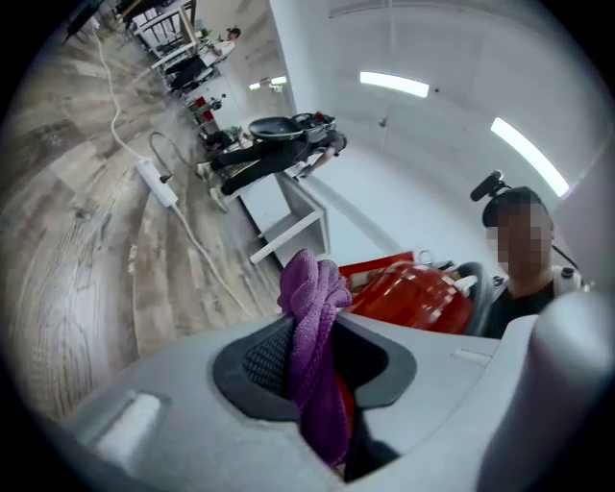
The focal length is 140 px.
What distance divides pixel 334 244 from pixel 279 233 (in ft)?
2.95

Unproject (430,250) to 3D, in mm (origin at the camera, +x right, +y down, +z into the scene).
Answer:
(1638, 111, 1648)

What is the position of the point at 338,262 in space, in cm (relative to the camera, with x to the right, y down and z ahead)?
(38.3, 27.9, 193.0)

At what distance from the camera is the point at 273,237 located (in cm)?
228.0

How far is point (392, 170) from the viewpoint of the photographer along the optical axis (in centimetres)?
235.0

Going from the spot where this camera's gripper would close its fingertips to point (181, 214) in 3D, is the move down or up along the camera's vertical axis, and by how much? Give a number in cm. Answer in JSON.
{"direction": "up", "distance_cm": 17.4}

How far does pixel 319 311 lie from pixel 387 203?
2404 millimetres

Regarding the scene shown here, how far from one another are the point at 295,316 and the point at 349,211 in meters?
2.32

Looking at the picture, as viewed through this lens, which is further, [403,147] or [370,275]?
[403,147]

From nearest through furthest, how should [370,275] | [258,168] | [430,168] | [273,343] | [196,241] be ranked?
[273,343]
[370,275]
[196,241]
[258,168]
[430,168]

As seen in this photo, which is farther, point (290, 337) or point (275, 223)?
point (275, 223)

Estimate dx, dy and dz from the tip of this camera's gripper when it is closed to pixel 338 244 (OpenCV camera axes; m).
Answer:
(0.396, -0.020, 1.936)

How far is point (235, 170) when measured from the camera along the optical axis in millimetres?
3025

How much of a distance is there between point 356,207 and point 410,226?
2.815 ft

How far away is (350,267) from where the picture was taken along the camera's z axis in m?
0.19

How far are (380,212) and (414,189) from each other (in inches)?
34.28

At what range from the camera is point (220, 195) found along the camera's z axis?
4.014 feet

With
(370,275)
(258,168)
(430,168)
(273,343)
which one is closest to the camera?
(273,343)

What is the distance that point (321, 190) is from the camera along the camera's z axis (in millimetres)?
2578

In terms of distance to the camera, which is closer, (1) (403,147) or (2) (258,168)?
(2) (258,168)

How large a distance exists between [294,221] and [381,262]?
2.18 m

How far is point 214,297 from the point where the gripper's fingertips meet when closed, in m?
0.48

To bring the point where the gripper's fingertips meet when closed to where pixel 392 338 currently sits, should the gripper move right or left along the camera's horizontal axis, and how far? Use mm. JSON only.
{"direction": "right", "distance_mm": 32}

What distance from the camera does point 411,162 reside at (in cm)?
227.5

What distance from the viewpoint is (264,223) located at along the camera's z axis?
246.7 centimetres

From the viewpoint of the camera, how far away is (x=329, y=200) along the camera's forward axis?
2.44m

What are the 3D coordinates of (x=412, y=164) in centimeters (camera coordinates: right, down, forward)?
(198.1, -150.2, 228.5)
